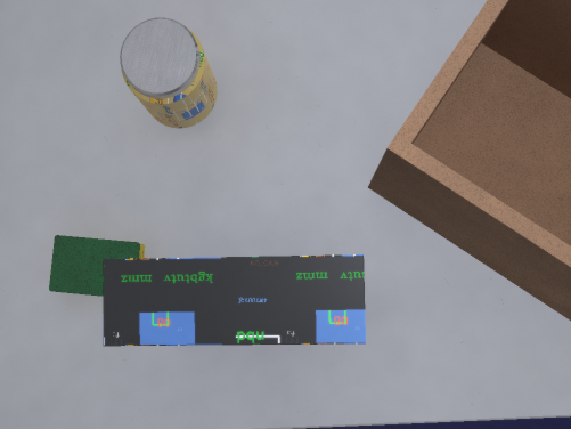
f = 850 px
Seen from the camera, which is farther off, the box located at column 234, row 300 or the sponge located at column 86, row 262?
the sponge
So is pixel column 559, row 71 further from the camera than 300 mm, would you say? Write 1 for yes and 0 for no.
1
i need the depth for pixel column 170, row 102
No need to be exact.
775 mm
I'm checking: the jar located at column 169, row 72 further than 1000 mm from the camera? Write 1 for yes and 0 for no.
0
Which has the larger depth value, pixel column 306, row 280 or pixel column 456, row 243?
pixel column 456, row 243
